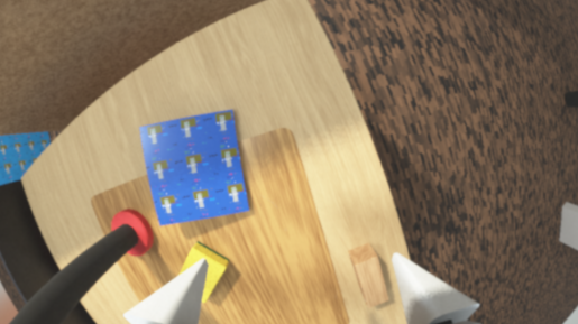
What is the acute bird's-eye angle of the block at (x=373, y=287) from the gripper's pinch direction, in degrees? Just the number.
71
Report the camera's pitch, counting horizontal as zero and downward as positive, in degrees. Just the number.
82
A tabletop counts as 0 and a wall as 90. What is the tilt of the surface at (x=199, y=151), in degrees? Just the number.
13
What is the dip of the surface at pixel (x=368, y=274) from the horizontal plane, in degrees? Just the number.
0
